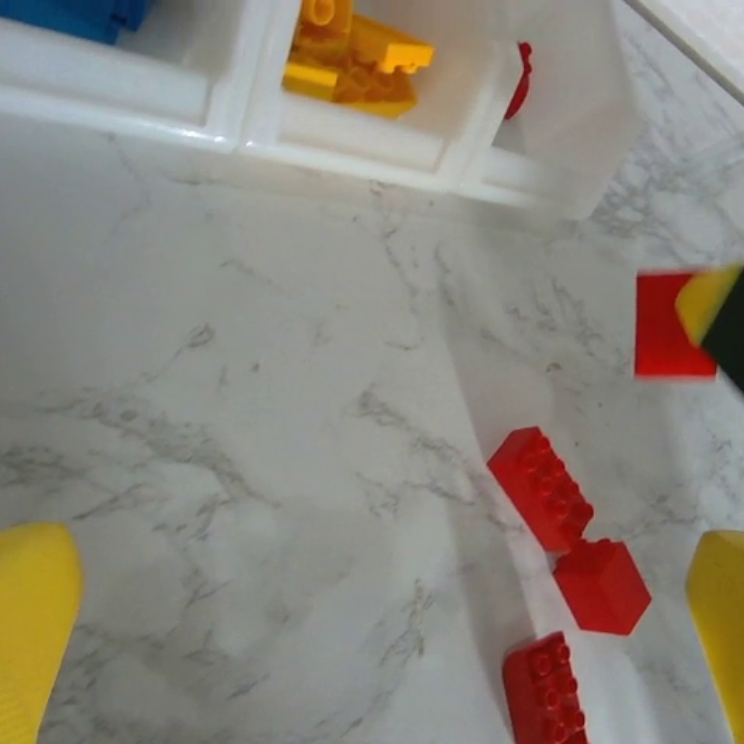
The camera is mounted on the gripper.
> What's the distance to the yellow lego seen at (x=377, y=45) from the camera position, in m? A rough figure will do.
From where the picture was taken, the yellow lego seen at (x=377, y=45) is about 0.29 metres away.
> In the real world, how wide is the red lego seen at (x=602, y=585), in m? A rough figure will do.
A gripper closing on the red lego seen at (x=602, y=585) needs an opening of about 0.04 metres.
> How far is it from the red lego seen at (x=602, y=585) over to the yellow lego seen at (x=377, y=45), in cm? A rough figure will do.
The distance separating the red lego seen at (x=602, y=585) and the yellow lego seen at (x=377, y=45) is roughly 30 centimetres.
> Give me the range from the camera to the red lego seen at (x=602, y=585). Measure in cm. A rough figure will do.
The camera is separated from the red lego seen at (x=602, y=585) by 32 centimetres.
